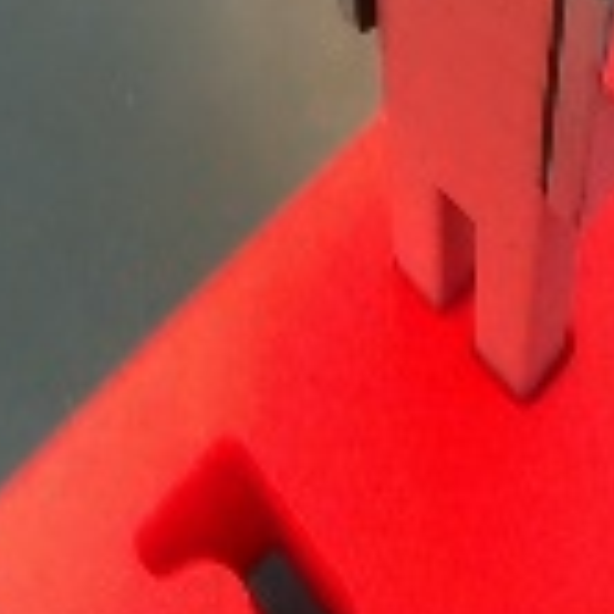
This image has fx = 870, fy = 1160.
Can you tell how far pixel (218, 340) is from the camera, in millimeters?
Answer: 195 mm
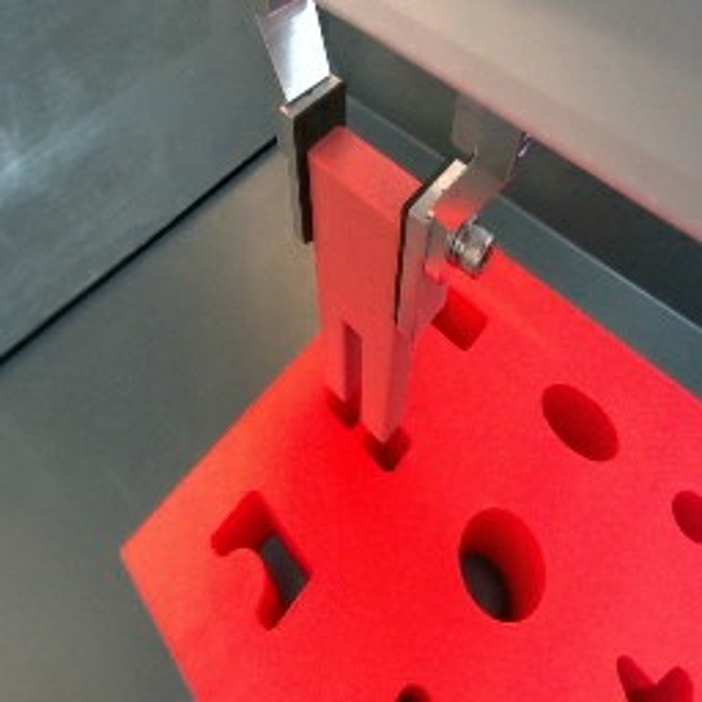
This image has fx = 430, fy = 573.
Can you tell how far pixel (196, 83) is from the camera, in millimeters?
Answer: 356 mm
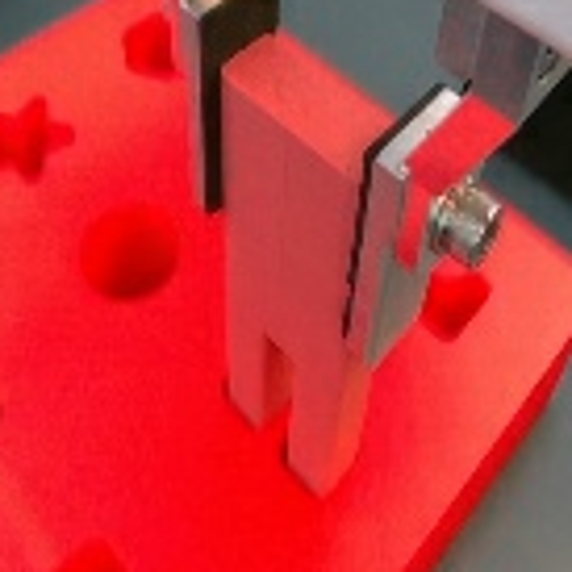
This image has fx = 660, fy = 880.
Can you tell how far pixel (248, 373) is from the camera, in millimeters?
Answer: 176 mm
